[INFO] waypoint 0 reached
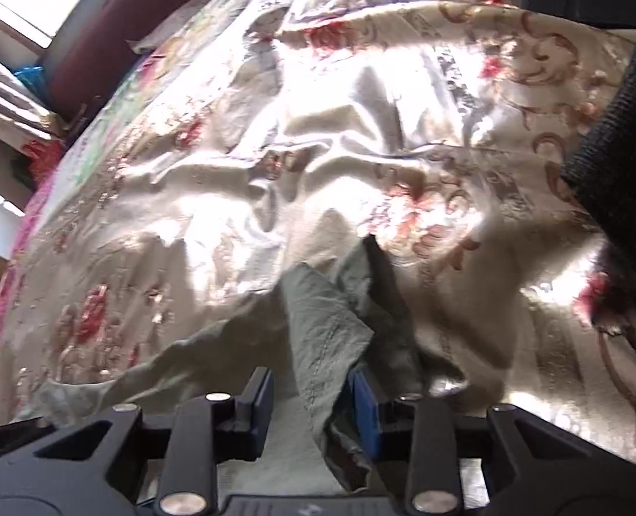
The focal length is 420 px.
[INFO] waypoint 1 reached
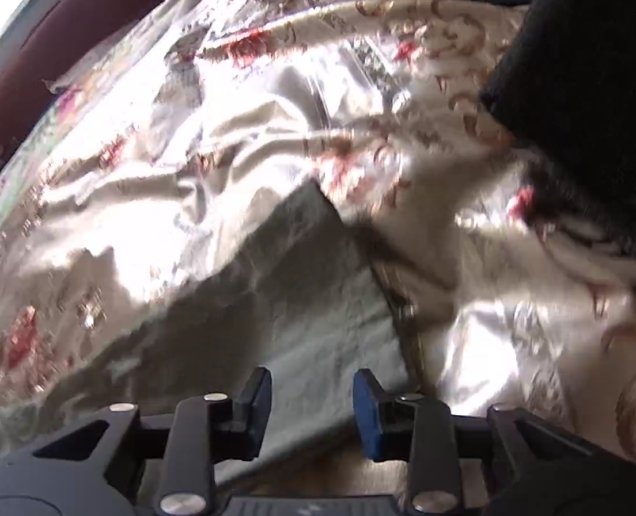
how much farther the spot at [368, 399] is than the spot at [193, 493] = 5 cm
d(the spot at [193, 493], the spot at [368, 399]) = 6 cm
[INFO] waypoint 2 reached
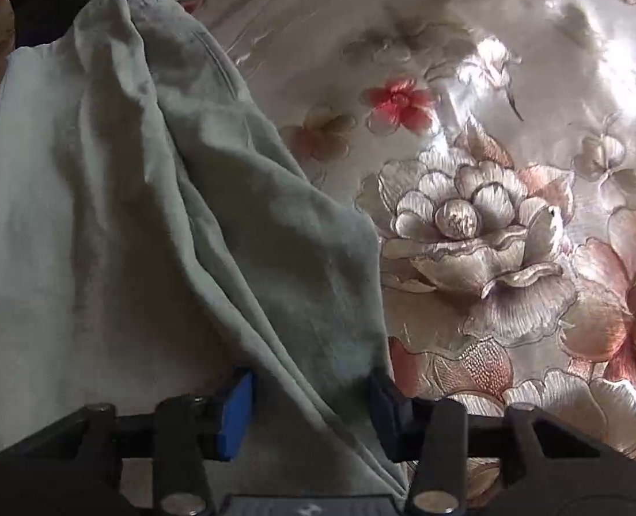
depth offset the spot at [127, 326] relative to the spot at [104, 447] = 10 cm
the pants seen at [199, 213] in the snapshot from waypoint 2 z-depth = 17 cm
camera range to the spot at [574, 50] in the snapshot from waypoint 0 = 20 cm
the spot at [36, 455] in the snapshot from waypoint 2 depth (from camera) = 6 cm
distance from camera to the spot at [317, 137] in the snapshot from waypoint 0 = 36 cm
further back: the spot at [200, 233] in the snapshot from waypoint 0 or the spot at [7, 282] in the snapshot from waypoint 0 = The spot at [7, 282] in the snapshot from waypoint 0
